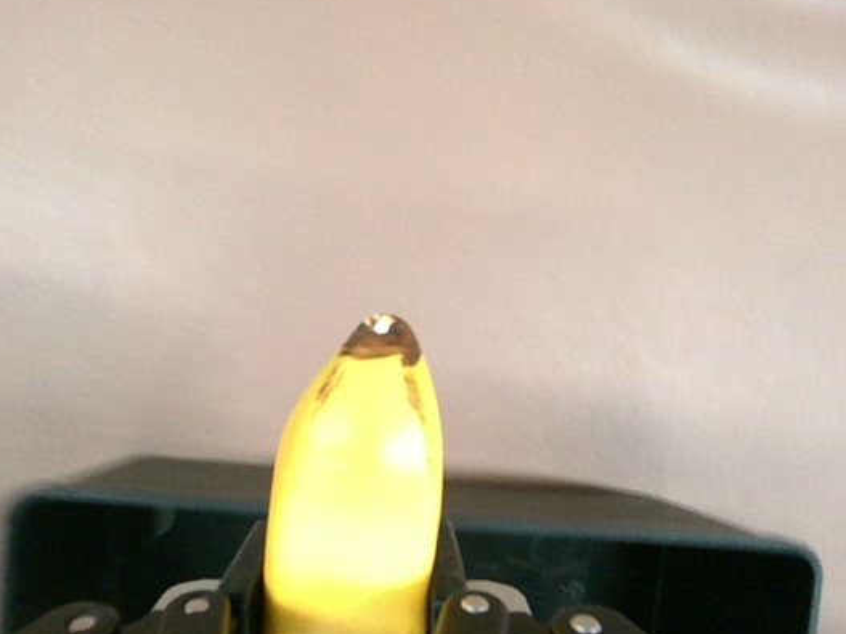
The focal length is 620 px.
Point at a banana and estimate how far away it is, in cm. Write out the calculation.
Pixel: (353, 528)
Edges: (268, 514), (442, 523)
Apparent span = √((442 − 268)² + (523 − 514)²) = 174 px
Real span ≈ 3.6 cm
Depth = focal length × real span / apparent span = 620 × 3.6 / 174 = 12.8 cm
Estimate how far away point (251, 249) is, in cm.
32.4
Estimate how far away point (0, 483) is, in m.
0.317
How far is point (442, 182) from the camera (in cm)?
33.2
